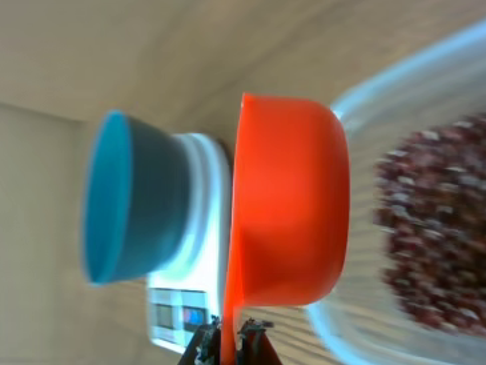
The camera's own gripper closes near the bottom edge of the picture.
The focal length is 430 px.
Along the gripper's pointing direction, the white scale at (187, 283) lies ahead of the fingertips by 27.1cm.
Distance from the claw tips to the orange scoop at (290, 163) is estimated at 4.4cm.
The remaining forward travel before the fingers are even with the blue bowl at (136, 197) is 24.1cm.
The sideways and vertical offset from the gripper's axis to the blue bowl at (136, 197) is 8.6cm to the left and 7.9cm down.
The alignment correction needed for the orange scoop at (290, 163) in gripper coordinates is 1.2cm to the right and 3.4cm up.
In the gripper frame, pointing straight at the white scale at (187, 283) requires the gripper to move down.
